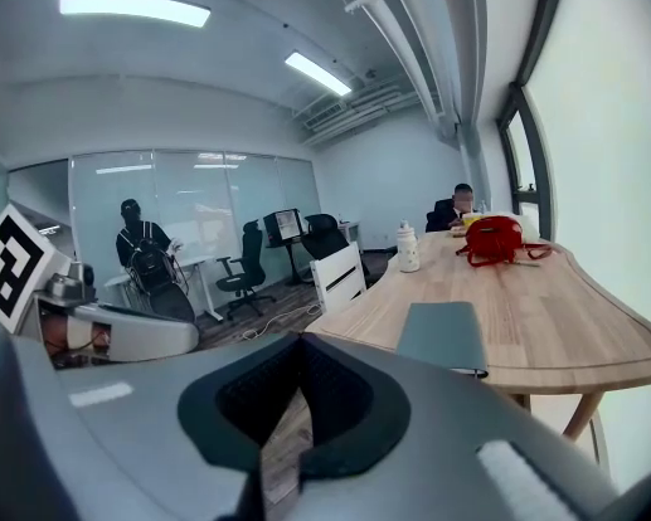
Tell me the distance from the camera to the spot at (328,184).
The distance from the camera to the spot at (328,184) is 416 centimetres.

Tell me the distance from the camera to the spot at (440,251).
The distance from the camera to the spot at (440,251) is 89 centimetres.

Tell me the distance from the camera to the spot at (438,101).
The distance from the camera to the spot at (438,101) is 210 centimetres.

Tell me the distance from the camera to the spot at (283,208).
The distance from the camera to the spot at (283,208) is 349 centimetres.

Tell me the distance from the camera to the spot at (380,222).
The distance from the camera to the spot at (380,222) is 373 centimetres.

